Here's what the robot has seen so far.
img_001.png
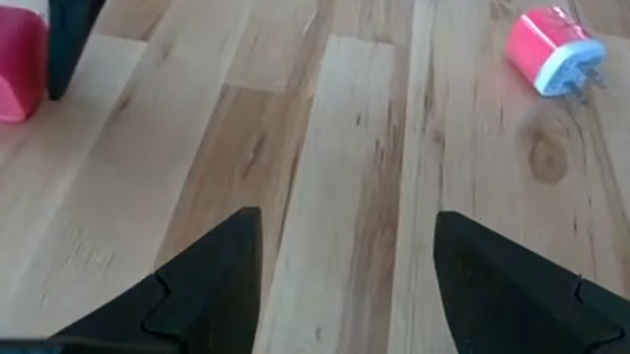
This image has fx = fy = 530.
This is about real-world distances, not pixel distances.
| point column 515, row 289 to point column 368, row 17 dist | 240 mm |
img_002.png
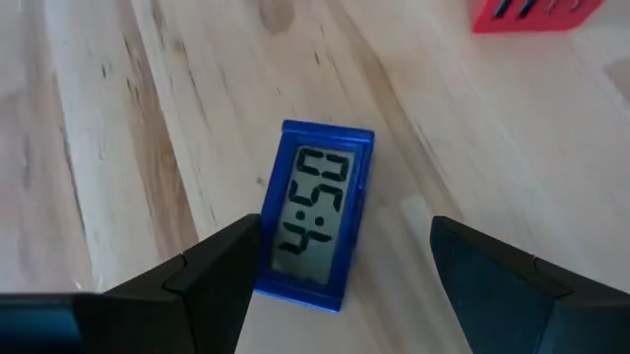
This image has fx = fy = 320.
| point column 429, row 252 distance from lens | 120 mm |
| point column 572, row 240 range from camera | 117 mm |
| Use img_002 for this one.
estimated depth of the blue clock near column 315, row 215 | 114 mm |
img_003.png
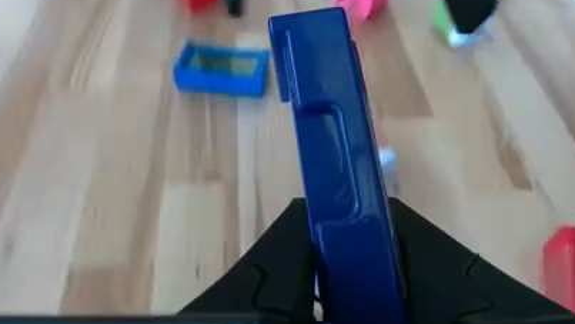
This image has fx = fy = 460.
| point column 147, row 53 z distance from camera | 350 mm |
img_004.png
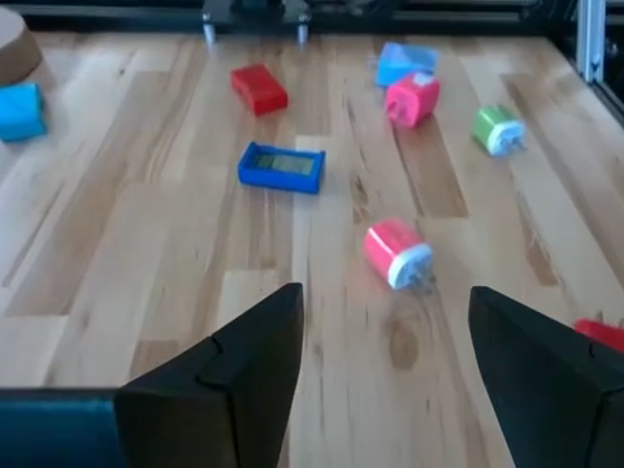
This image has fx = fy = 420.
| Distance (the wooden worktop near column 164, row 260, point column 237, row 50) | 299 mm |
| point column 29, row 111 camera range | 378 mm |
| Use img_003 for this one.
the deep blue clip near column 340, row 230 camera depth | 78 mm |
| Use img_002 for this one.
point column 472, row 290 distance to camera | 82 mm |
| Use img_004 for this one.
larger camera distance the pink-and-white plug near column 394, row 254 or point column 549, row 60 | point column 549, row 60 |
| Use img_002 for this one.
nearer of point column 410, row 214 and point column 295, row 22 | point column 410, row 214 |
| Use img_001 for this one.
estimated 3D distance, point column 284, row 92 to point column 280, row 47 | 31 mm |
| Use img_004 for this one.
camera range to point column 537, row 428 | 71 mm |
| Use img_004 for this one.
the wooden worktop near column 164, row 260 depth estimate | 290 mm |
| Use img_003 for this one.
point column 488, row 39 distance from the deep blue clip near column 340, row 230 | 341 mm |
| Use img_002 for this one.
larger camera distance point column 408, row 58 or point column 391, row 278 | point column 408, row 58 |
